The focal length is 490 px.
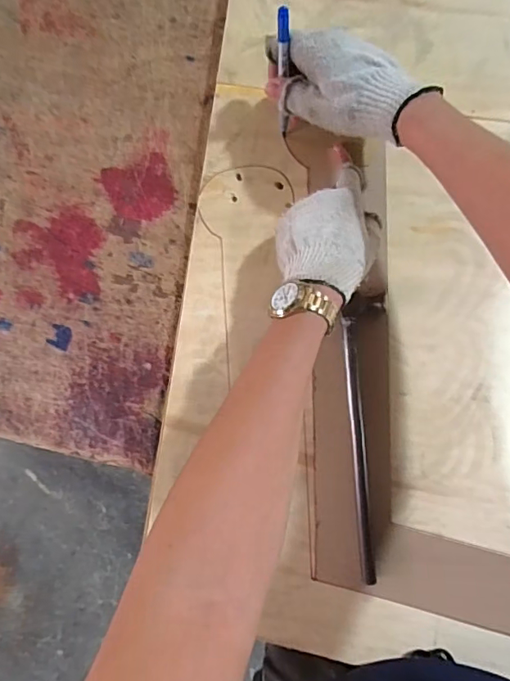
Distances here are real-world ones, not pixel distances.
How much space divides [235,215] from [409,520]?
0.368 meters

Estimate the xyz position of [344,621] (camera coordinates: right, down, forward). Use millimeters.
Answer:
(96, 301, 521)

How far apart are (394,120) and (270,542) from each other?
1.091ft

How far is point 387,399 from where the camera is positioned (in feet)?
1.648

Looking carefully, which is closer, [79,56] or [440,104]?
[440,104]

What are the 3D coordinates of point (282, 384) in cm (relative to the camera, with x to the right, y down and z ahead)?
(2.0, 3.3, 36.2)

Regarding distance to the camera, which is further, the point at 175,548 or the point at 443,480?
the point at 443,480

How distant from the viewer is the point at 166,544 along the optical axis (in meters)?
0.292

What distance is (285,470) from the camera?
34.3 centimetres

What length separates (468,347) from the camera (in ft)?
1.588

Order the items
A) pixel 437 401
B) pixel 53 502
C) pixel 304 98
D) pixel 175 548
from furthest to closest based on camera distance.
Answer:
pixel 53 502 → pixel 437 401 → pixel 304 98 → pixel 175 548

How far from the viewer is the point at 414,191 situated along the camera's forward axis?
483 mm

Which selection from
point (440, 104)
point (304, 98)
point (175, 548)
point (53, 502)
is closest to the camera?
point (175, 548)

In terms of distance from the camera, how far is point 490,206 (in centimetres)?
33.0

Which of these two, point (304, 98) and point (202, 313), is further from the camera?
point (202, 313)

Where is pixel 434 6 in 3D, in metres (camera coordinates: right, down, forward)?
(0.173, -0.322, 0.469)

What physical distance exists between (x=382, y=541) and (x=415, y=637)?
10.6cm

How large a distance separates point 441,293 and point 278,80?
255 mm

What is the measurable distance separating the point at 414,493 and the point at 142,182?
44.9cm

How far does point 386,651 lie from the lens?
1.687 feet

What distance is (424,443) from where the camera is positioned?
494 millimetres

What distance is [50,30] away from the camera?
1.809 ft

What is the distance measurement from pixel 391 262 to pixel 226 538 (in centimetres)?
32.2
